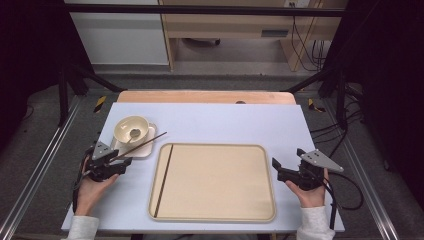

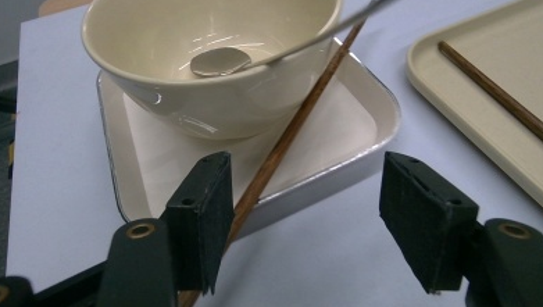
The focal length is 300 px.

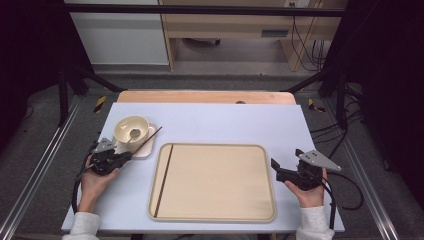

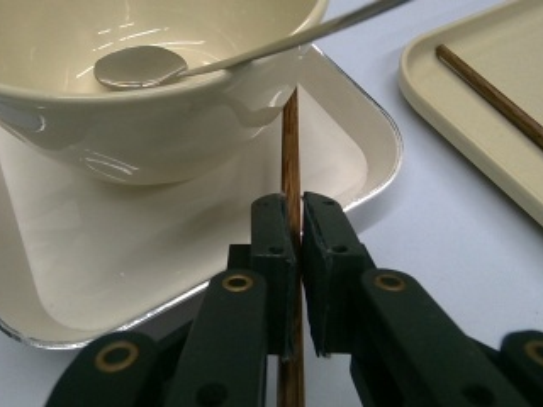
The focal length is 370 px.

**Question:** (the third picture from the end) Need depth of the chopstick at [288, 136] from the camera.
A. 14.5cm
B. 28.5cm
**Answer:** A

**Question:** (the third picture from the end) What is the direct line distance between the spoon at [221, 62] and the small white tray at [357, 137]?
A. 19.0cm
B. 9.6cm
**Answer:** B

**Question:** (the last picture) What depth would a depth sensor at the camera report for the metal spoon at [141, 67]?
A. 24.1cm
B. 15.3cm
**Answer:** B

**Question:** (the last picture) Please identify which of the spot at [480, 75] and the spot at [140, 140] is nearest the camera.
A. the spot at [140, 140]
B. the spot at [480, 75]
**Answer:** A

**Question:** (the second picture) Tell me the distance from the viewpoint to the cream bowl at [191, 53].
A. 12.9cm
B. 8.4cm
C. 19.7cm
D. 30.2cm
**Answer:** C

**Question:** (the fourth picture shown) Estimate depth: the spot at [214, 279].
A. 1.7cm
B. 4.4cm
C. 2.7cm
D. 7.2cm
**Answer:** D

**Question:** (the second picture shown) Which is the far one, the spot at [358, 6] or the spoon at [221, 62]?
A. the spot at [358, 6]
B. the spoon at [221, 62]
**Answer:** A

